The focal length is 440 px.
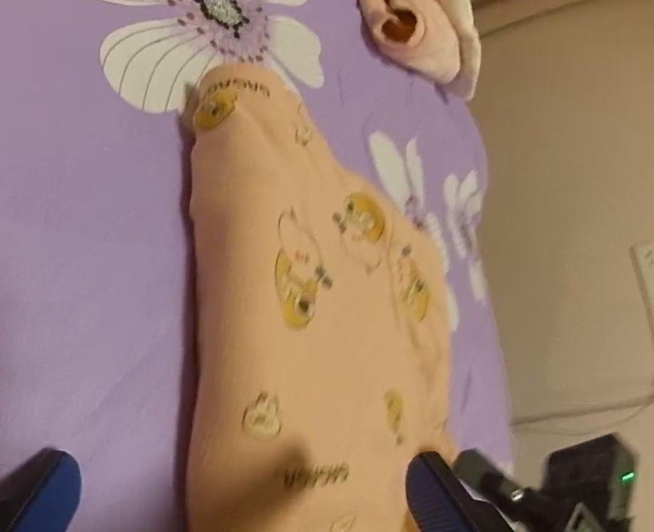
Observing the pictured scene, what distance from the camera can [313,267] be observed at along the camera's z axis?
0.182 m

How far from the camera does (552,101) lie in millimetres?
1209

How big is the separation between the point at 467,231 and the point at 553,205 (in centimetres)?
56.1

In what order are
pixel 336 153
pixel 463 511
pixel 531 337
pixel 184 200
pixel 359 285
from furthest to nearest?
pixel 531 337 > pixel 336 153 > pixel 359 285 > pixel 184 200 > pixel 463 511

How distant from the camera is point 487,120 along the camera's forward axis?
1.309 m

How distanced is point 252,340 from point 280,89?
0.124 meters

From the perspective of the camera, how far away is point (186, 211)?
0.165 m

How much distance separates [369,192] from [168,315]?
6.29 inches

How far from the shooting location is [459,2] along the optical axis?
473mm

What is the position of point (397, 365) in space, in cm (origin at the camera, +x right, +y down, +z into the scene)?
(3.6, 4.9, 22.0)

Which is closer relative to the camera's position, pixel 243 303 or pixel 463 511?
pixel 463 511

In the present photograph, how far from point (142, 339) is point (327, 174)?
0.134 m

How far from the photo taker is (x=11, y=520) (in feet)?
0.195

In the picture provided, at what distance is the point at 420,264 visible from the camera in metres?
0.287

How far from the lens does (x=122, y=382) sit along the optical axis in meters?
0.112

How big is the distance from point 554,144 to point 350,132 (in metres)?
1.078

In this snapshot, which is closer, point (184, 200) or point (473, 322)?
point (184, 200)

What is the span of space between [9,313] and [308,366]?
0.341 feet

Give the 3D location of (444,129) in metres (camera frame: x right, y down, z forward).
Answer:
(0.178, -0.204, 0.627)

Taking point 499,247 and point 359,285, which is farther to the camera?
point 499,247

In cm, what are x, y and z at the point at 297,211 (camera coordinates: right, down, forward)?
(-1.2, -2.3, 18.3)

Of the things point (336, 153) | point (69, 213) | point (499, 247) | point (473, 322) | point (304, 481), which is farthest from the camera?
point (499, 247)

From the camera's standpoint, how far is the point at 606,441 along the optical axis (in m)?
0.255
